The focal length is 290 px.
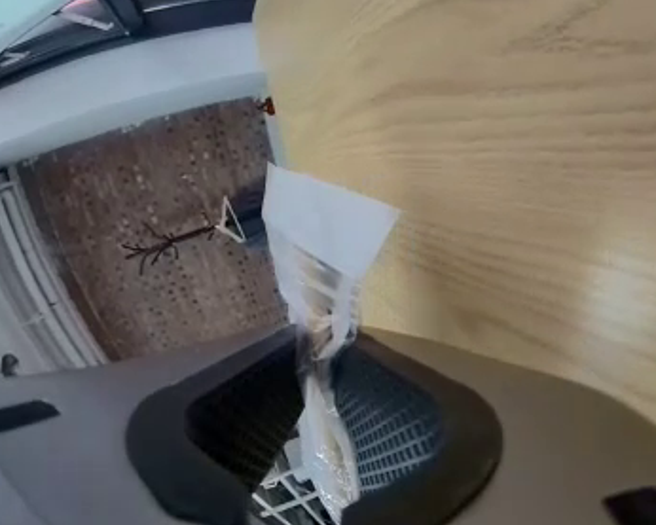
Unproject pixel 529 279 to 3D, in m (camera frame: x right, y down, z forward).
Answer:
(0.095, 0.012, 0.123)

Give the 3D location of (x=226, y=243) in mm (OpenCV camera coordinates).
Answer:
(-926, -150, 2553)

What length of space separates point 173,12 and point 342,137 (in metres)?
1.296

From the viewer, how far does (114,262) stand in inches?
88.06

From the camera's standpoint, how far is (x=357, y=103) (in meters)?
0.192

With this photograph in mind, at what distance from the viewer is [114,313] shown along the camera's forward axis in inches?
95.19

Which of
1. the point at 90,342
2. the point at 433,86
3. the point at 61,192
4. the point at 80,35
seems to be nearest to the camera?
the point at 433,86

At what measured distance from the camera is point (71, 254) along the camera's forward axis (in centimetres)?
205.9

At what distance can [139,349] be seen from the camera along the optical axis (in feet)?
8.699

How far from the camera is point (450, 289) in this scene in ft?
0.613

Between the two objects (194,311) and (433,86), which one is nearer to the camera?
(433,86)

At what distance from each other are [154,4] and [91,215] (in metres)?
1.898

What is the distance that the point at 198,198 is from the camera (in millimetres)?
2290

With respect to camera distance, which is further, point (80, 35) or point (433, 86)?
point (80, 35)

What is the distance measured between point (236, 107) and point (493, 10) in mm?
2479

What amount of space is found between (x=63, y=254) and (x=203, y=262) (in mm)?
1294

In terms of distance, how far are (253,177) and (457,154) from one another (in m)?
2.470

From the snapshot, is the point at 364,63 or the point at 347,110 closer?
the point at 364,63

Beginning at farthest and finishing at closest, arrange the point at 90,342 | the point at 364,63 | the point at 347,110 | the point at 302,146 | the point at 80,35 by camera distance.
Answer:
the point at 90,342, the point at 80,35, the point at 302,146, the point at 347,110, the point at 364,63

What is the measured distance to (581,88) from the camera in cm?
6.4

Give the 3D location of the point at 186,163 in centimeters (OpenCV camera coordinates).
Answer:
(-119.0, -77.6, 213.5)

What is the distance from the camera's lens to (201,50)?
0.972 meters

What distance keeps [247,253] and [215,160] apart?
91.0cm
